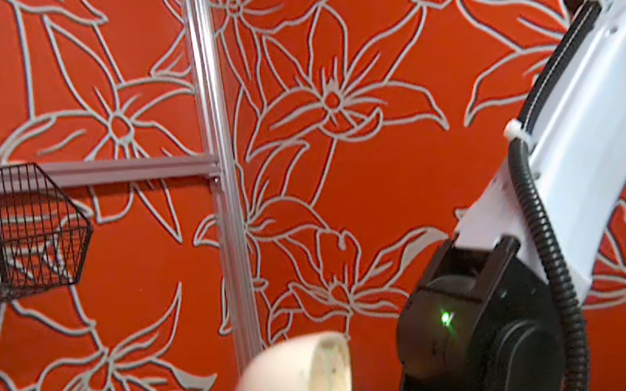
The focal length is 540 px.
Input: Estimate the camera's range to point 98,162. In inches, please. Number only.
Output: 31.9
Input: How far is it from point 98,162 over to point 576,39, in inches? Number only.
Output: 26.6
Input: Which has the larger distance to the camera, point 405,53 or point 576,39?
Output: point 405,53
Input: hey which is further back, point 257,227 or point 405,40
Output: point 257,227
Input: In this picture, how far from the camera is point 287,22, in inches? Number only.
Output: 36.9
